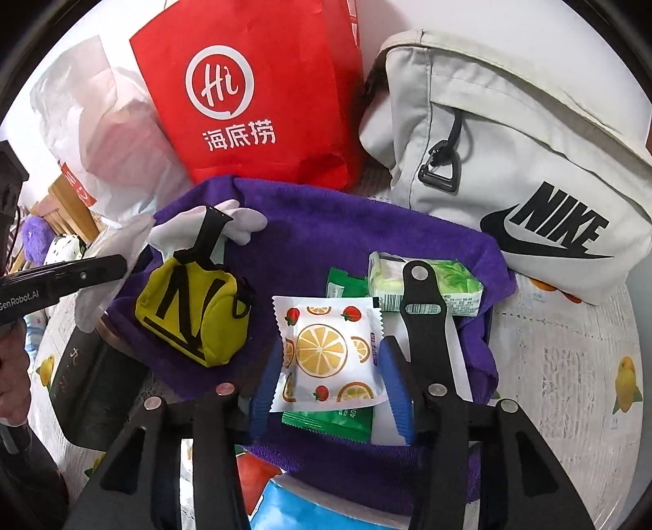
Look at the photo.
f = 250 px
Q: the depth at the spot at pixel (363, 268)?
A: 21.0 centimeters
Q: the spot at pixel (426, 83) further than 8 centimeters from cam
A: Yes
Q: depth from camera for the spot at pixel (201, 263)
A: 18.6 centimeters
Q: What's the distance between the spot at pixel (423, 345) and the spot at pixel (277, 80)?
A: 22.9 centimeters
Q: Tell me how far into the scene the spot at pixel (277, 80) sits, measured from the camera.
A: 16.4 centimeters
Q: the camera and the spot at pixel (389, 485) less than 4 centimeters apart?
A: No
